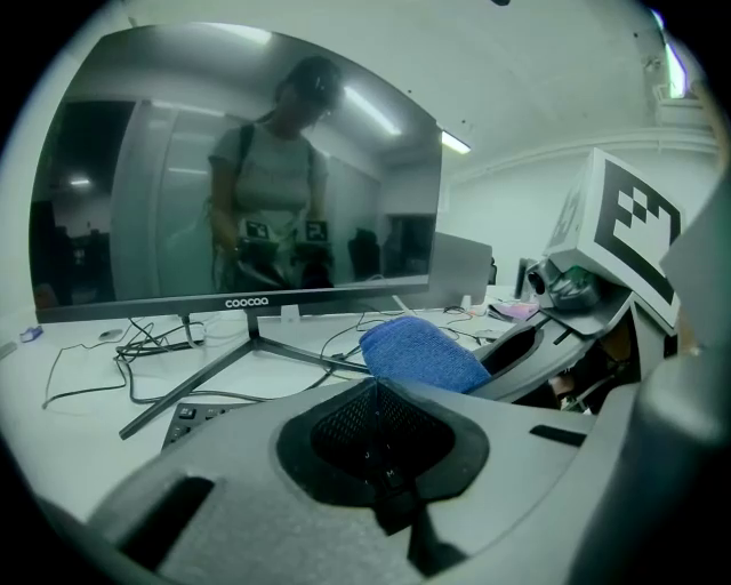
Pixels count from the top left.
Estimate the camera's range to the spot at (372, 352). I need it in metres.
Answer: The spot at (372, 352) sits about 0.129 meters away.
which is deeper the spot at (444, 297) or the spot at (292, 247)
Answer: Probably the spot at (444, 297).
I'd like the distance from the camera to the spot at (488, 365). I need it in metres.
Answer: Roughly 0.114 meters from the viewpoint.
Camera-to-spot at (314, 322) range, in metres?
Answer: Around 0.377 meters.
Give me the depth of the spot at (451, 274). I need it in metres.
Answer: Maybe 0.530 meters.
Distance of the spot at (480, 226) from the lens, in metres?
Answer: Estimated at 2.903 meters.
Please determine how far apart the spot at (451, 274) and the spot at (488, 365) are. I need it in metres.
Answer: About 0.463 meters, straight-line.
